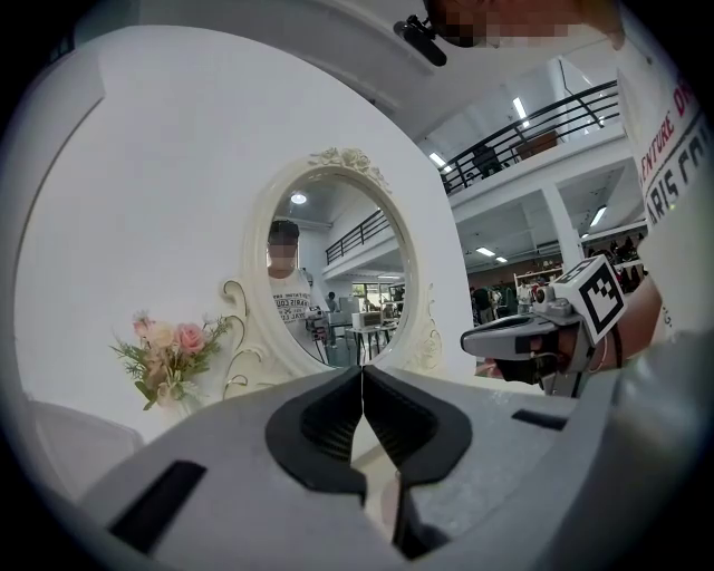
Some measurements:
**Question:** Compare the depth of the point at (x=422, y=139) and the point at (x=237, y=327); which is closer to the camera?
**Answer:** the point at (x=237, y=327)

**Question:** Could you estimate how far the point at (x=299, y=232) is from the camera in cm?
**Answer:** 39.1 centimeters

**Question:** farther from camera: the point at (x=385, y=207) or the point at (x=325, y=219)?
**Answer:** the point at (x=385, y=207)

**Question:** Let me know the depth of the point at (x=295, y=365). Use cm.
**Answer:** 30.3 centimeters

**Question:** Find the depth of the point at (x=336, y=348). Use cm.
**Answer:** 39.7 centimeters

**Question:** How far is it from the point at (x=385, y=207) over to the point at (x=299, y=232) in cm?
**Answer:** 34.3 centimeters

